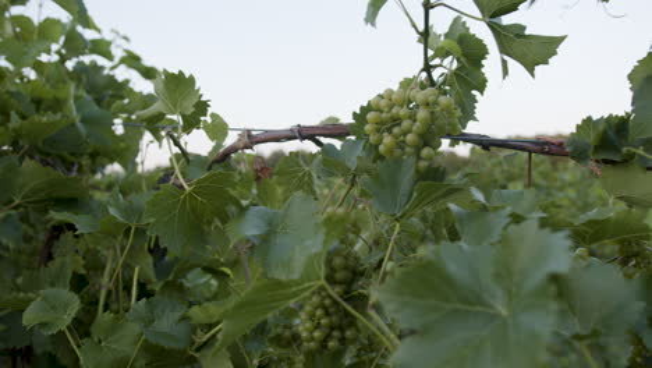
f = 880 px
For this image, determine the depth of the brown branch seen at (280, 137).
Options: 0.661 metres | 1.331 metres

1.331 metres

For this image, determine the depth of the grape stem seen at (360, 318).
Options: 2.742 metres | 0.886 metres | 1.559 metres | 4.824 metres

0.886 metres

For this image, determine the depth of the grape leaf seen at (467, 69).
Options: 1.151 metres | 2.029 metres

1.151 metres

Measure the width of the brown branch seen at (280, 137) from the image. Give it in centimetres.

1.7 centimetres

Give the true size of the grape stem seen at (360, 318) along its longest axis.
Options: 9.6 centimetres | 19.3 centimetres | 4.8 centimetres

9.6 centimetres

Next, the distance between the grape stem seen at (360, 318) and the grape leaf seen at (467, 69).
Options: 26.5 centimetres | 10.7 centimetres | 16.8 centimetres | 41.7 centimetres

41.7 centimetres

